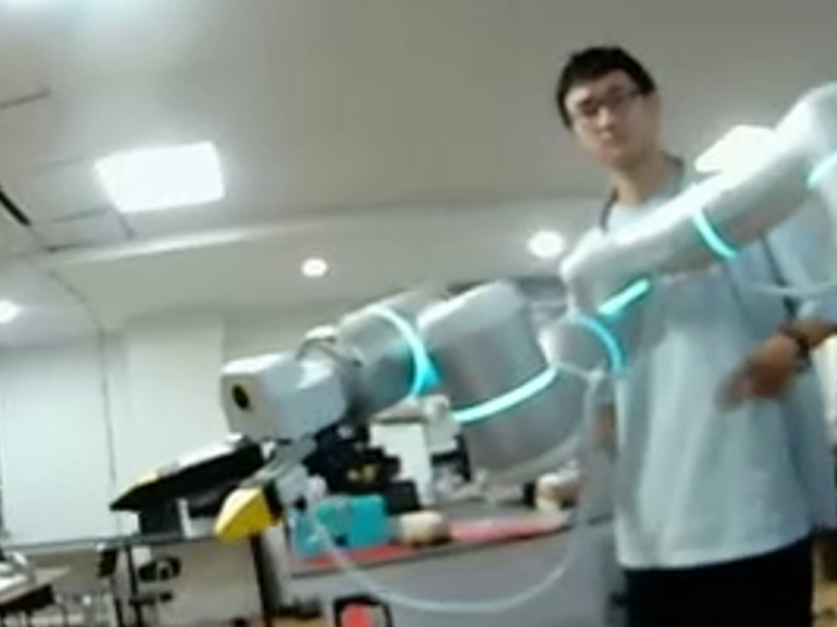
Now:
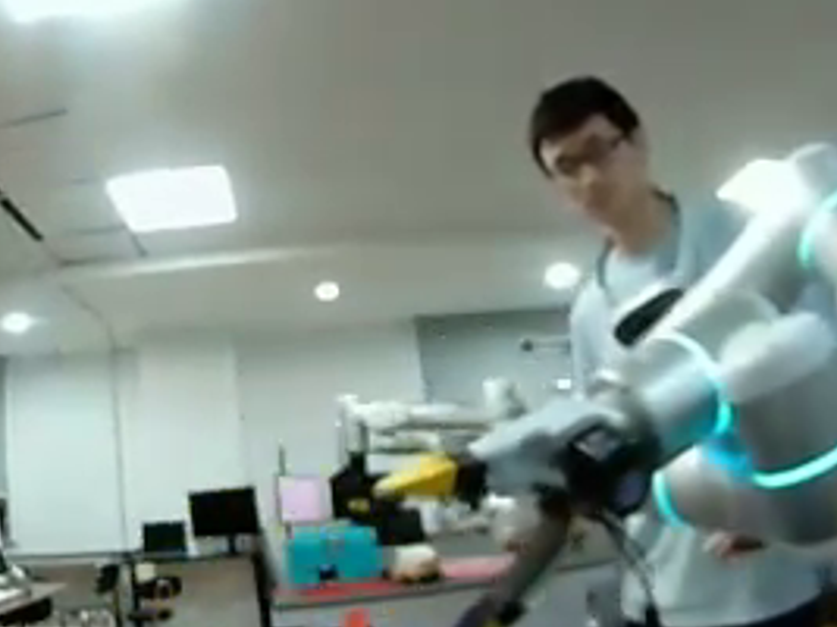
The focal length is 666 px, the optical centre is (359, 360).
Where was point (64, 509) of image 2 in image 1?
[57, 497]
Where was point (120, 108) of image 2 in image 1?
[110, 88]
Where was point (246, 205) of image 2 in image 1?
[234, 183]
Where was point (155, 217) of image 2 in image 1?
[143, 198]
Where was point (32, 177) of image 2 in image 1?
[20, 161]
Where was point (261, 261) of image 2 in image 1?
[249, 239]
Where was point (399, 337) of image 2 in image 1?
hidden
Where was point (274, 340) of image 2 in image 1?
[262, 318]
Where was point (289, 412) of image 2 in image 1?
hidden
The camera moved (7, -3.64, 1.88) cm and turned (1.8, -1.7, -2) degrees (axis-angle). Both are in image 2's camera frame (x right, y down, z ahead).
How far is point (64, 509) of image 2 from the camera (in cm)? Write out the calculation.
Match in image 1: (57, 497)
Lens distortion: too large to triangulate
Estimated depth ~ 471.4 cm
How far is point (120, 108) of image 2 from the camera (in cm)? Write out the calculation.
Match in image 1: (110, 88)
Lens distortion: too large to triangulate
Estimated depth ~ 243.4 cm
